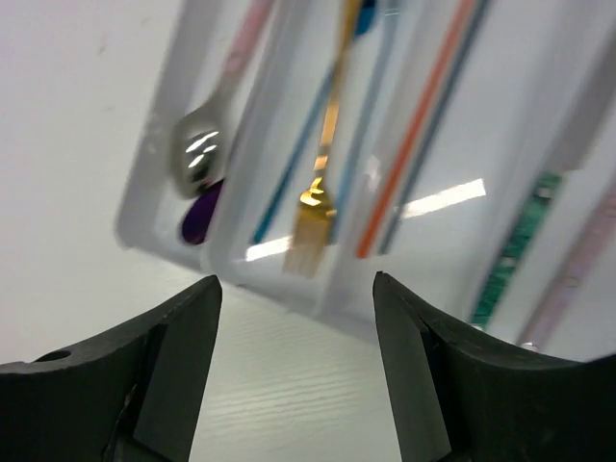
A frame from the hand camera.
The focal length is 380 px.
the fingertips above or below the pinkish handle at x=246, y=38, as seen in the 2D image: Below
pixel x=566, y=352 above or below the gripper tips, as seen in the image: Below
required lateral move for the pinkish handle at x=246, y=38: Left
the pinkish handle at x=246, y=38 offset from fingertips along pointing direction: 198 mm
